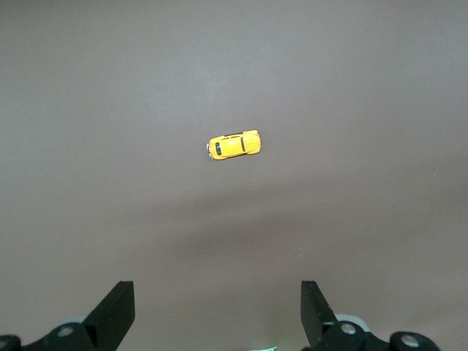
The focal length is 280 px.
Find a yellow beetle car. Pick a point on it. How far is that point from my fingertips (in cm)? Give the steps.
Where the fingertips would meet: pixel (218, 285), depth ≈ 16.4 cm
Yellow beetle car: pixel (231, 145), depth ≈ 56.4 cm
Ahead = object depth - fingertip depth = 56.4 - 16.4 = 40.0 cm
Right of the fingertips ≈ 0.1 cm
Down from the fingertips ≈ -12.7 cm
Distance = √(ahead² + right² + down²) = √(40.0² + 0.1² + (-12.7)²) = 42.0 cm
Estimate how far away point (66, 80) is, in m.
0.56
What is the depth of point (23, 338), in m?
0.65
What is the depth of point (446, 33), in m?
0.57
